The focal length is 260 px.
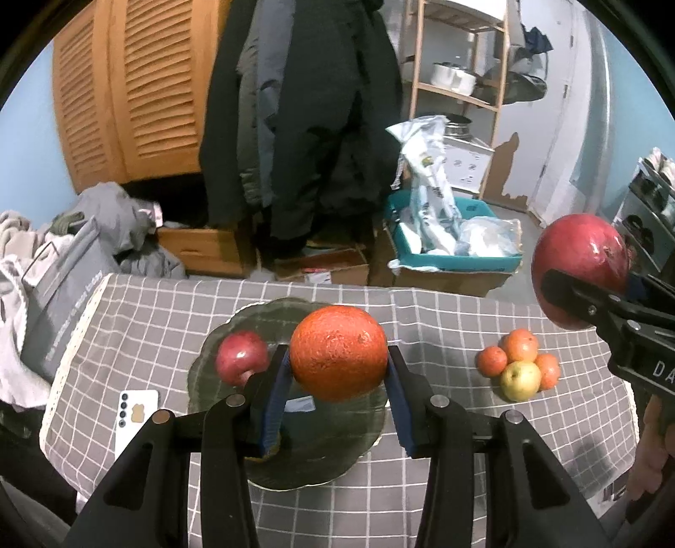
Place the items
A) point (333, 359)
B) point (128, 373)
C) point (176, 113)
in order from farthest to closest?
point (176, 113)
point (128, 373)
point (333, 359)

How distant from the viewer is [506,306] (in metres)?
0.40

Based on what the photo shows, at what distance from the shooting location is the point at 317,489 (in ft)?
0.73

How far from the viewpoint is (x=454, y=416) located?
2.53 inches

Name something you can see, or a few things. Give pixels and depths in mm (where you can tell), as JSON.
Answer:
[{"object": "cloth", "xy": [399, 509]}, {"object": "plate", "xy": [356, 452], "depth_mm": 222}]

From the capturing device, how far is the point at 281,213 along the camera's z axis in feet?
1.79

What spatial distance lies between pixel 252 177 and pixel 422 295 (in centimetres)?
44.1

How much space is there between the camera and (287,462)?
0.23 m

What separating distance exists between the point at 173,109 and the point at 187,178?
0.38 m

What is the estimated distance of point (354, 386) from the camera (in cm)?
9.6

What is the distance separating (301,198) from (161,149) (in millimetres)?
466

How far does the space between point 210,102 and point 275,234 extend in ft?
1.19

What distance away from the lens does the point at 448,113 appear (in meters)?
0.80

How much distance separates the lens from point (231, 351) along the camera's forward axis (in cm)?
27.6

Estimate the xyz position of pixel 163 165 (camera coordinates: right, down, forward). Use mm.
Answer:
(-502, -349, 574)

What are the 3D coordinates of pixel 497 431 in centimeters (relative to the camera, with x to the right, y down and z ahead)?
(5.1, 4.7, 6.0)

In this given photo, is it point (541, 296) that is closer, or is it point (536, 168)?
point (541, 296)

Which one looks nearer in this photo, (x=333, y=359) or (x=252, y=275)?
(x=333, y=359)
